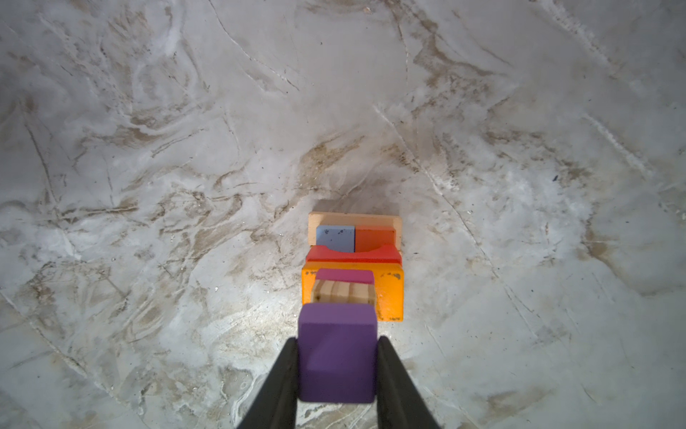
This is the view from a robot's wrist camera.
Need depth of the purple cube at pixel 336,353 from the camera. 8.6 centimeters
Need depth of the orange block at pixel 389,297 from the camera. 13.3 centimeters
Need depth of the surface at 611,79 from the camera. 17.9 centimeters
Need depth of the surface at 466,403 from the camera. 21.5 centimeters
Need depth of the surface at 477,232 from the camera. 19.9 centimeters
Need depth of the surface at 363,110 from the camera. 19.5 centimeters
